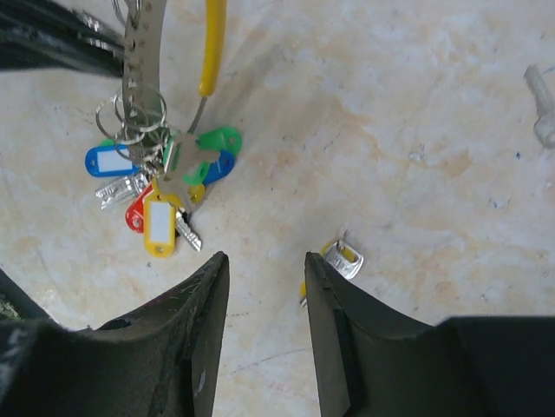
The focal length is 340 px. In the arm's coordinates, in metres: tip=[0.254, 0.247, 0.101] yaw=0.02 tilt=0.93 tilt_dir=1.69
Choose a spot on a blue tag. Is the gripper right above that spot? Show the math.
Blue tag: pixel (222, 167)
Spot straight below the gripper: (285, 246)
Offset right in the image ≈ -0.042 m
Offset up in the image ≈ 0.053 m
Image right, in the arm's axes = (cos(yaw), sin(yaw)) = (cos(0.02), sin(0.02)) = (1.000, 0.020)
Image up, in the arm's axes = (-sin(yaw), cos(yaw)) = (-0.020, 1.000)
Move = offset right × image right + offset up × image up = -0.042 × (1.000, 0.020) + 0.053 × (-0.020, 1.000) = (-0.043, 0.052) m
Goal = tip + move = (0.254, 0.247) + (-0.043, 0.052) = (0.211, 0.299) m
Length of the move = √((-0.043)² + 0.052²) = 0.067 m
Lined up (within 0.02 m)? 0.067 ≥ 0.02, so no
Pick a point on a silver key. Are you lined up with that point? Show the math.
Silver key: pixel (124, 188)
Spot straight below the gripper: (285, 246)
Offset right in the image ≈ -0.119 m
Offset up in the image ≈ 0.039 m
Image right, in the arm's axes = (cos(yaw), sin(yaw)) = (cos(0.02), sin(0.02)) = (1.000, 0.020)
Image up, in the arm's axes = (-sin(yaw), cos(yaw)) = (-0.020, 1.000)
Move = offset right × image right + offset up × image up = -0.119 × (1.000, 0.020) + 0.039 × (-0.020, 1.000) = (-0.120, 0.037) m
Goal = tip + move = (0.254, 0.247) + (-0.120, 0.037) = (0.134, 0.284) m
Length of the move = √((-0.120)² + 0.037²) = 0.126 m
Lined up (within 0.02 m)? 0.126 ≥ 0.02, so no
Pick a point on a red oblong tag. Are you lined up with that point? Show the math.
Red oblong tag: pixel (133, 215)
Spot straight below the gripper: (285, 246)
Offset right in the image ≈ -0.109 m
Offset up in the image ≈ 0.020 m
Image right, in the arm's axes = (cos(yaw), sin(yaw)) = (cos(0.02), sin(0.02)) = (1.000, 0.020)
Image up, in the arm's axes = (-sin(yaw), cos(yaw)) = (-0.020, 1.000)
Move = offset right × image right + offset up × image up = -0.109 × (1.000, 0.020) + 0.020 × (-0.020, 1.000) = (-0.109, 0.018) m
Goal = tip + move = (0.254, 0.247) + (-0.109, 0.018) = (0.145, 0.265) m
Length of the move = √((-0.109)² + 0.018²) = 0.110 m
Lined up (within 0.02 m)? 0.110 ≥ 0.02, so no
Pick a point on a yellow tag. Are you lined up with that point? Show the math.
Yellow tag: pixel (159, 213)
Spot straight below the gripper: (285, 246)
Offset right in the image ≈ -0.087 m
Offset up in the image ≈ 0.022 m
Image right, in the arm's axes = (cos(yaw), sin(yaw)) = (cos(0.02), sin(0.02)) = (1.000, 0.020)
Image up, in the arm's axes = (-sin(yaw), cos(yaw)) = (-0.020, 1.000)
Move = offset right × image right + offset up × image up = -0.087 × (1.000, 0.020) + 0.022 × (-0.020, 1.000) = (-0.087, 0.020) m
Goal = tip + move = (0.254, 0.247) + (-0.087, 0.020) = (0.167, 0.267) m
Length of the move = √((-0.087)² + 0.020²) = 0.089 m
Lined up (within 0.02 m)? 0.089 ≥ 0.02, so no
